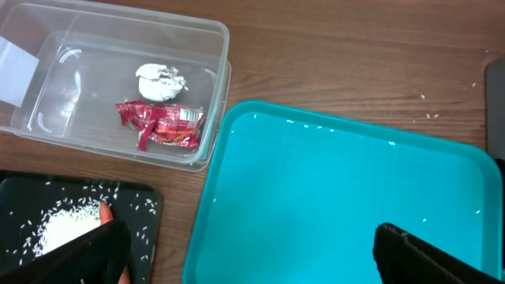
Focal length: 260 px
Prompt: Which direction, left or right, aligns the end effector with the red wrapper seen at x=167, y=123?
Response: For the red wrapper seen at x=167, y=123, it's left.

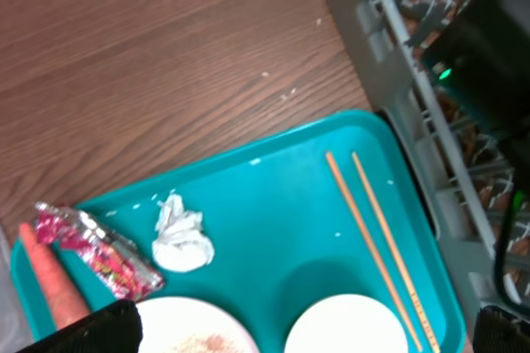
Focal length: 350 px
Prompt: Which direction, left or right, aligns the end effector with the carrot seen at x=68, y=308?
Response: For the carrot seen at x=68, y=308, it's left.

